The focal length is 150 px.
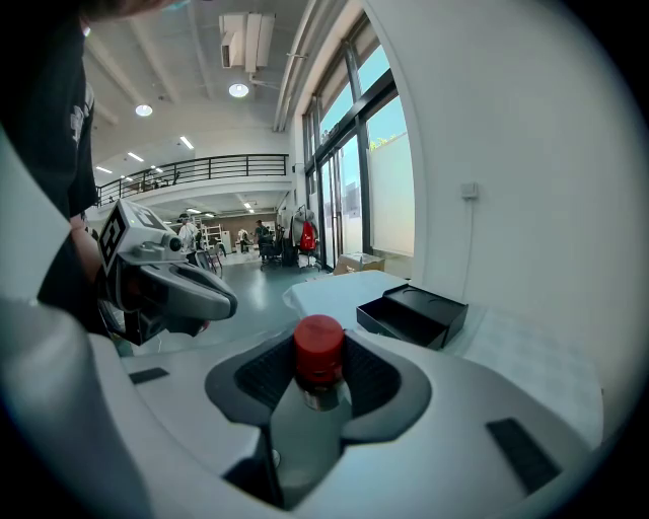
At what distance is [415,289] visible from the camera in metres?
0.52

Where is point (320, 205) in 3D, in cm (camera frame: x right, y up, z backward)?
(-3.0, 116.1, -337.6)

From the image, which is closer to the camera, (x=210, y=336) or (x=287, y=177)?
(x=210, y=336)

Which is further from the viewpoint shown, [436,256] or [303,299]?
[436,256]

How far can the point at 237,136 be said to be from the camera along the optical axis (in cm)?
389.9

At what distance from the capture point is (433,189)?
0.81 m

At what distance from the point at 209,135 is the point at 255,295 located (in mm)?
5434

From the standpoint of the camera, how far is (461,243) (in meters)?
0.69

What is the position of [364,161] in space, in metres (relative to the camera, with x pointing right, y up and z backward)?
(0.574, 1.285, -1.844)

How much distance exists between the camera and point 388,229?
169.4cm

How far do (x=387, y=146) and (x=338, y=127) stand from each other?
123.2cm

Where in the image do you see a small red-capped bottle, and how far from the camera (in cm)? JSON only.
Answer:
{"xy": [318, 349], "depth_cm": 7.6}

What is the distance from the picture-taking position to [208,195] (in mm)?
3873

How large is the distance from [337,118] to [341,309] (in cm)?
342.6

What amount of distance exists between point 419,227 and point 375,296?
643 mm

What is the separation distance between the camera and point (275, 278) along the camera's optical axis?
127.58 inches

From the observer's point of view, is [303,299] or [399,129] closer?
[303,299]

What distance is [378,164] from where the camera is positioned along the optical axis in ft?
5.43
